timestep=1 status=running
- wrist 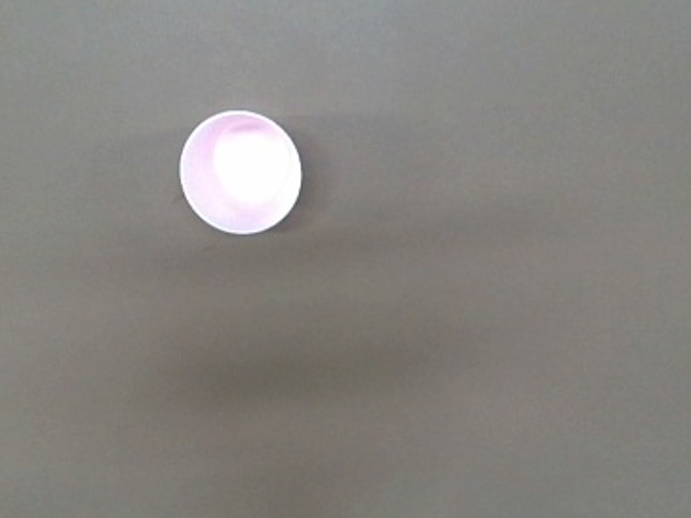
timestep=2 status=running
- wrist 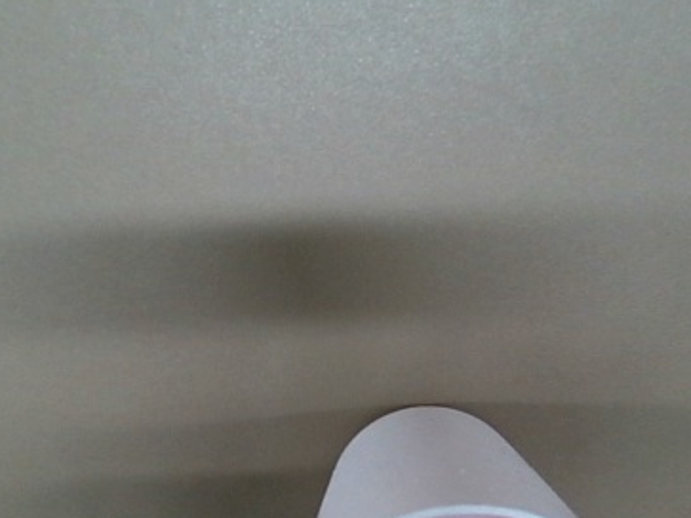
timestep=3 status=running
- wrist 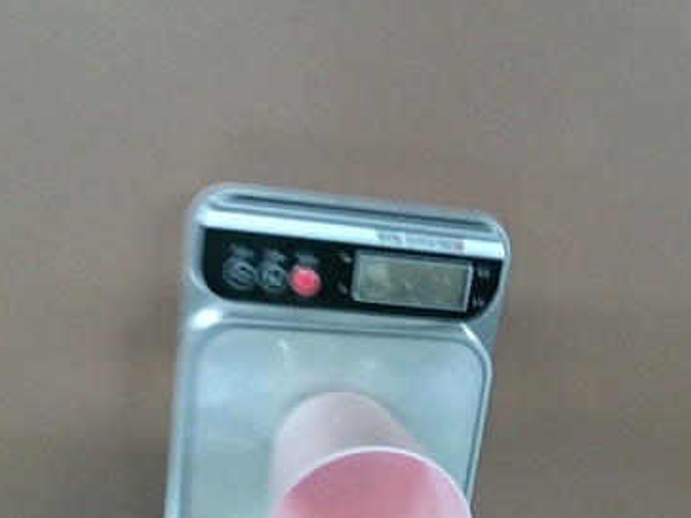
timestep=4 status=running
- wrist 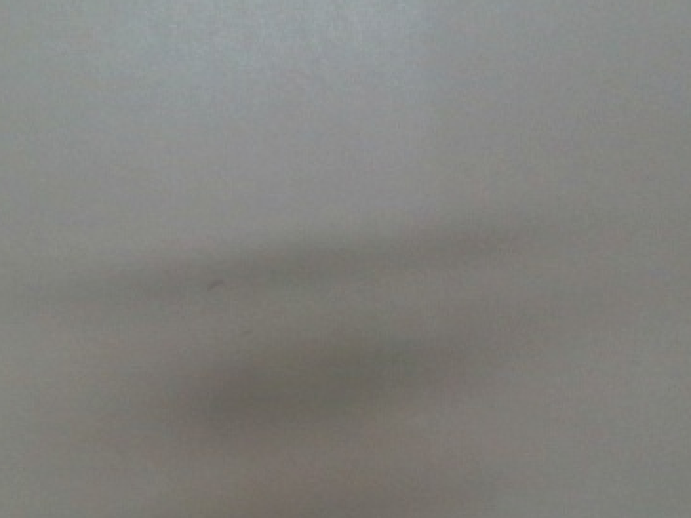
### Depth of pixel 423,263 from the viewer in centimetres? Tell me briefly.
54.6 cm, roughly.

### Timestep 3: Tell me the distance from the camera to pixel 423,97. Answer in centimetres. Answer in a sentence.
It's 35.3 cm away.

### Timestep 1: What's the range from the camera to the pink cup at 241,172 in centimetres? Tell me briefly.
Roughly 52.5 cm.

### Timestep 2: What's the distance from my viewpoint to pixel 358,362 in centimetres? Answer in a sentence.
The camera is 21.6 cm from pixel 358,362.

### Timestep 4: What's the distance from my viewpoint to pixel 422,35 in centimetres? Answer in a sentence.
Its depth is about 51.1 cm.

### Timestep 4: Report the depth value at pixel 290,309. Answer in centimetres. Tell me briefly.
54.7 cm or so.

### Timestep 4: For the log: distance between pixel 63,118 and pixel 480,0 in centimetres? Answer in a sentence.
That's roughly 29.3 cm.

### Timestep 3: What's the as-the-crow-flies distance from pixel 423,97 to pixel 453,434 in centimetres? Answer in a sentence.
I'd say 16.3 cm.

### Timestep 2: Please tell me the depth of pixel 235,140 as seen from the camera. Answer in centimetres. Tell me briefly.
Maybe 20.5 cm.

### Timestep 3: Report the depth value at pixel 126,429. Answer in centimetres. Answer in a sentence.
It's 36.4 cm away.

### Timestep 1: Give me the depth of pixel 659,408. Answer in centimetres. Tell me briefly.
About 61.6 cm.

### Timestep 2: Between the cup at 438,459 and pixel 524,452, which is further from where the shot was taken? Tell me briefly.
pixel 524,452

